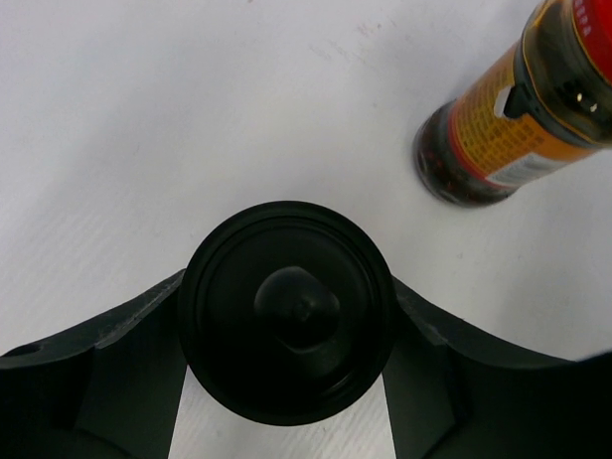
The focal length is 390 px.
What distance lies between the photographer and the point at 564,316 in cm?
23.8

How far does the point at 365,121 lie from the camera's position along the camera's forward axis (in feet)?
0.79

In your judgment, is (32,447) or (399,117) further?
(399,117)

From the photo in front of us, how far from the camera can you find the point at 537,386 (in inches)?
1.87

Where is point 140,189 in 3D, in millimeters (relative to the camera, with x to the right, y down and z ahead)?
(-90, -22, 210)

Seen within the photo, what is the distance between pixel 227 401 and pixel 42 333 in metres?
0.14

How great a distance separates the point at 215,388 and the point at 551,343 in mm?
218

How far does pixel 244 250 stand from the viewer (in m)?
0.10

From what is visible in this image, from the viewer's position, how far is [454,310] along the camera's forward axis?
0.742 feet

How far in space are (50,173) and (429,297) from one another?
8.68 inches

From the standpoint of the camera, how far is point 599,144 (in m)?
0.14

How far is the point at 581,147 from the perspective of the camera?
0.15 m

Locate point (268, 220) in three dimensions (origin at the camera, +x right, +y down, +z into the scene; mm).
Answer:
(-10, -3, 107)

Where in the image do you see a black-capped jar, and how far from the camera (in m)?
[285, 309], 0.095 m

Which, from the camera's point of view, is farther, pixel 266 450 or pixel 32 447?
pixel 266 450

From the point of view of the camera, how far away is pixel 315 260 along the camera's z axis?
4.16 inches

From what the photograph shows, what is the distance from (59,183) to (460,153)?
0.688 feet

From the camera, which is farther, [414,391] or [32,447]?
[414,391]
